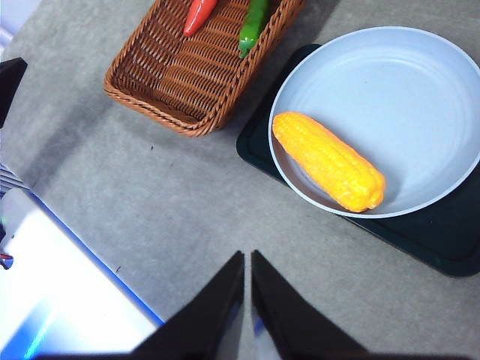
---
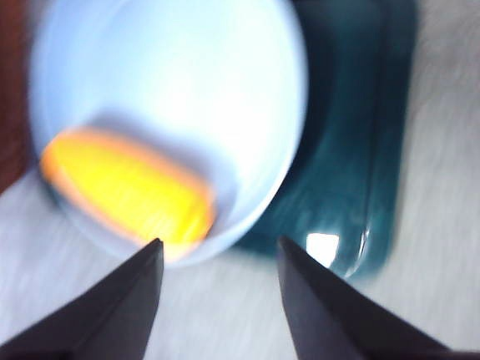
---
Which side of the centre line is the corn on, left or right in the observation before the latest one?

right

